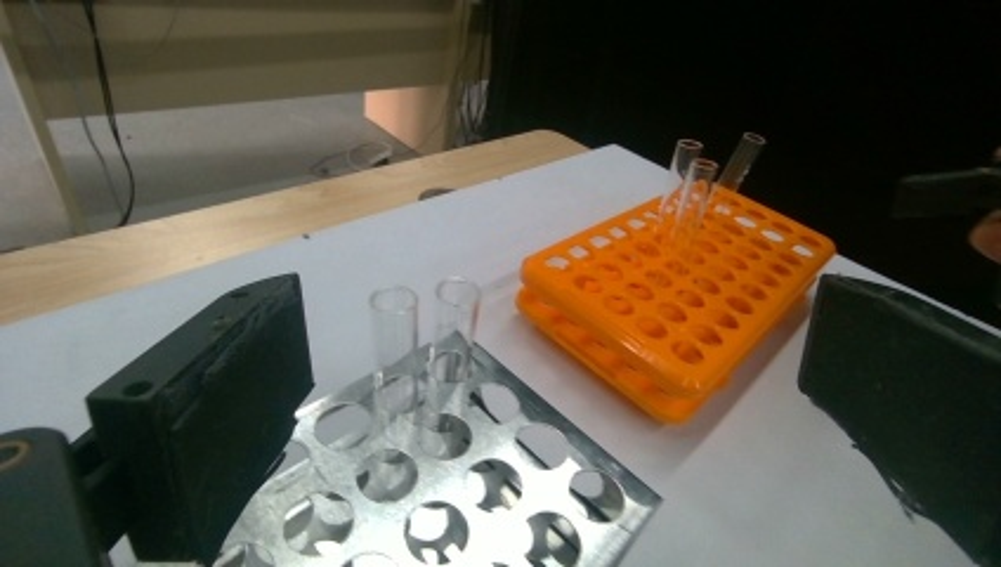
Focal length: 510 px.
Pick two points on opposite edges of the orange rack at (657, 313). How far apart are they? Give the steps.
Actual size ≈ 12.5 cm
Edges: (610, 220), (754, 345)
Size in the image = √((754 - 610)² + (345 - 220)²) = 191 px
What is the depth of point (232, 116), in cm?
207.7
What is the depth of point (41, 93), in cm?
111.3
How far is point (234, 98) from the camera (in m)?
1.389
